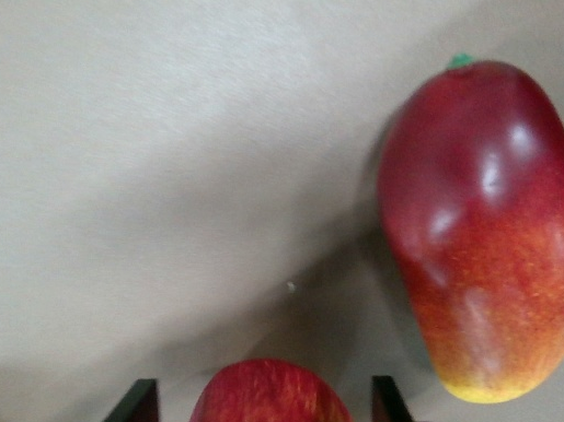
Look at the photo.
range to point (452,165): 0.119 m.
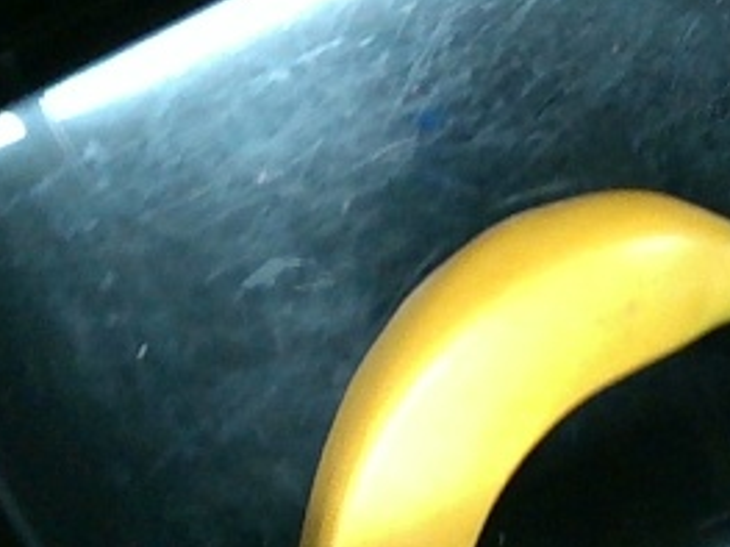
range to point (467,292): 0.211 m.
